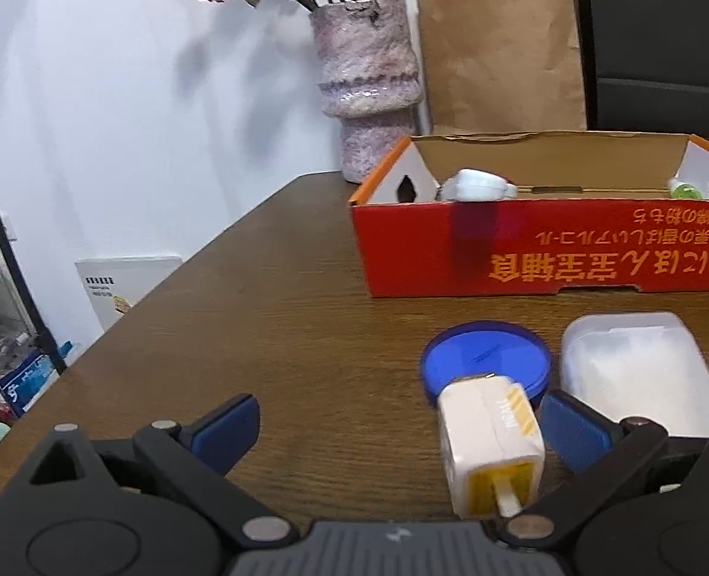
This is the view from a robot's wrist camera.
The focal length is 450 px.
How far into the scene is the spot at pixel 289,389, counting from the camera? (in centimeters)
Its depth is about 25.5 centimeters.
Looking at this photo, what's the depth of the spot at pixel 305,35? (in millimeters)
Estimated at 623 millimeters.
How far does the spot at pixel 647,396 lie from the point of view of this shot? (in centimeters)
Around 14.9 centimeters.
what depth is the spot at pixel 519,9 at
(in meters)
Somewhere near 0.457 meters.
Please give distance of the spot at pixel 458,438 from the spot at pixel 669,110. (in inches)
Roughly 20.0 inches in a straight line.
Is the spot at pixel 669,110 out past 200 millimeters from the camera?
yes
